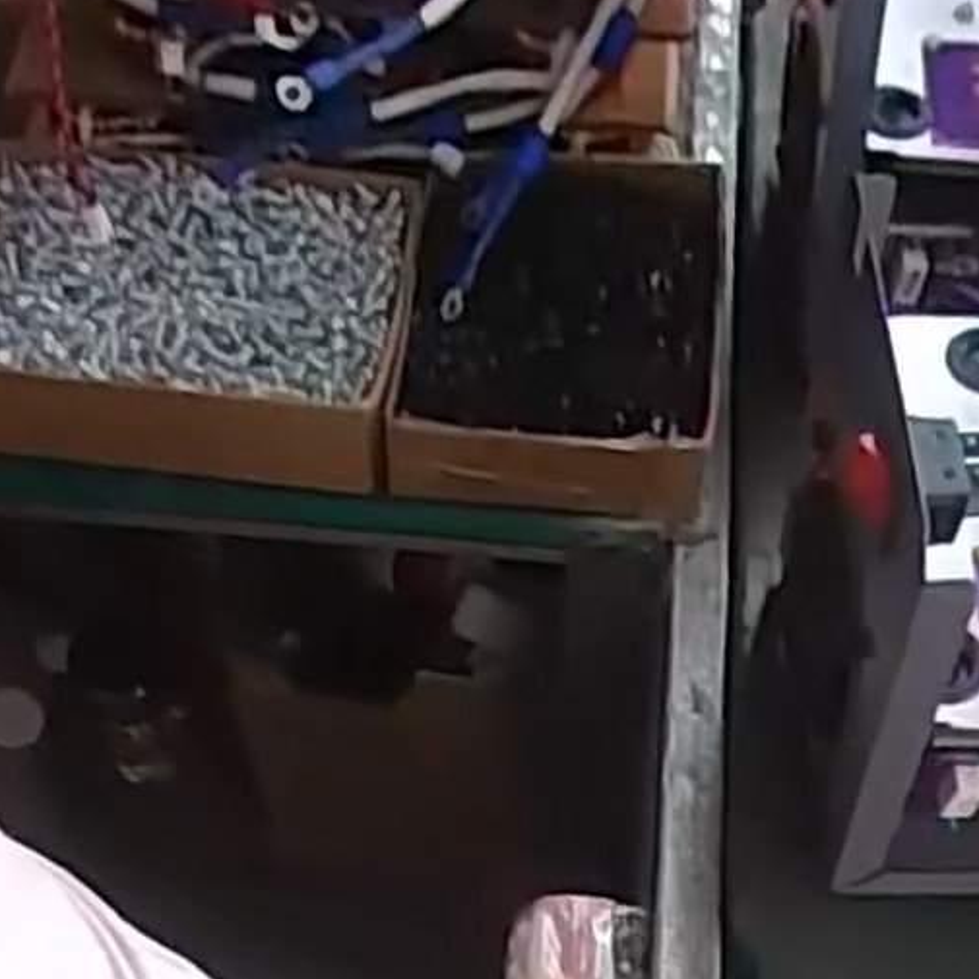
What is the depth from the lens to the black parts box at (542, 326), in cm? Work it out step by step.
Edges: (556, 157), (554, 511)
Actual size parallel to the image plane ≈ 15.3 cm
Apparent size = √((556 − 554)² + (511 − 157)²) = 354 px
Focal length ≈ 1540 px
Distance from the camera = focal length × actual size / apparent size = 1540 × 15.3 / 354 = 66.6 cm
